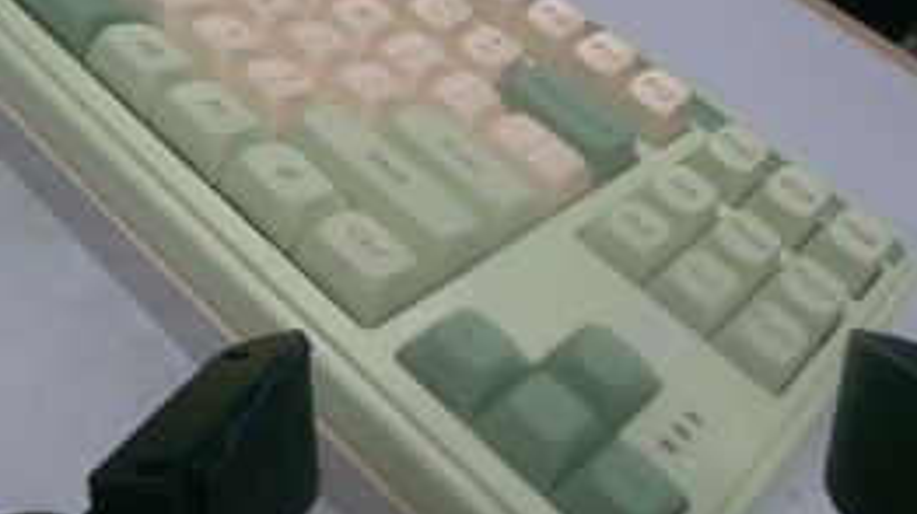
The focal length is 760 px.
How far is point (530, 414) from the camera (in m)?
0.133
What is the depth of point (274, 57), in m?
0.178
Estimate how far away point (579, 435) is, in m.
0.134
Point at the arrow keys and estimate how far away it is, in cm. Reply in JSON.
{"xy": [544, 410], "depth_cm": 13.4}
